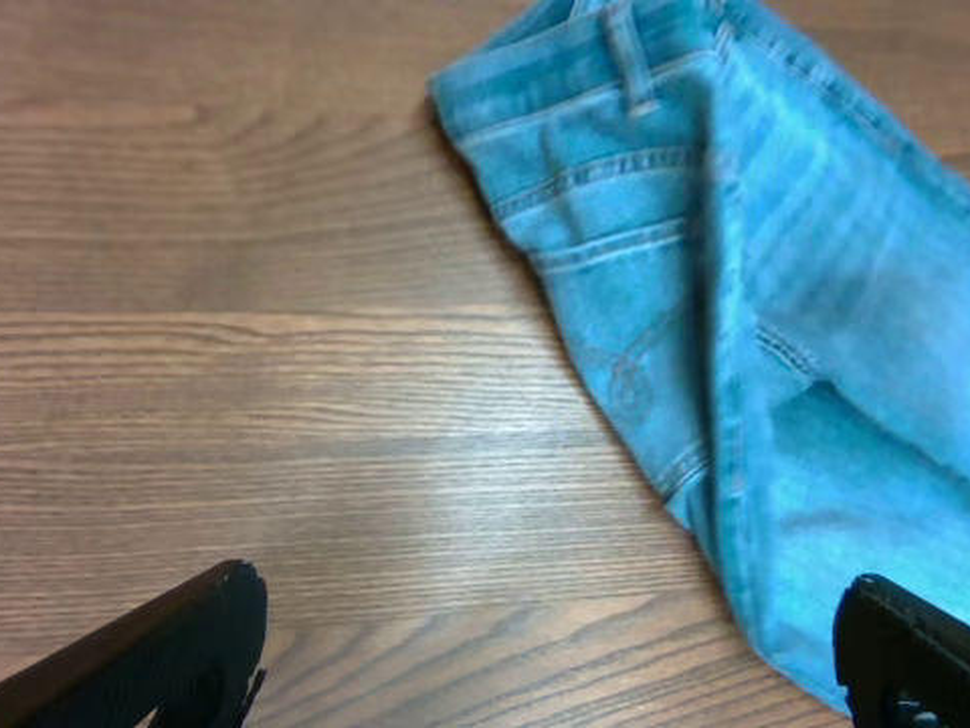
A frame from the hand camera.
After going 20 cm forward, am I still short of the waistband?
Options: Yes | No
Yes
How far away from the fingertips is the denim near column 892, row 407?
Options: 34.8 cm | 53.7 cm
34.8 cm
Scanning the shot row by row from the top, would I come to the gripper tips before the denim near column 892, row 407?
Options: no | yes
no
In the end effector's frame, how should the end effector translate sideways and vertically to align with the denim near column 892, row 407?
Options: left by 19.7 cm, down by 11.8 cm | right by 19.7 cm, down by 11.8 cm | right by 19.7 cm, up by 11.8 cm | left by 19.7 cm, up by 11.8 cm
right by 19.7 cm, down by 11.8 cm
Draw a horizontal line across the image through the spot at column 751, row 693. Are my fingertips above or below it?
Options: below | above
above
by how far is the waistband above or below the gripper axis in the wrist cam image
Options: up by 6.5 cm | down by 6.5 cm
up by 6.5 cm
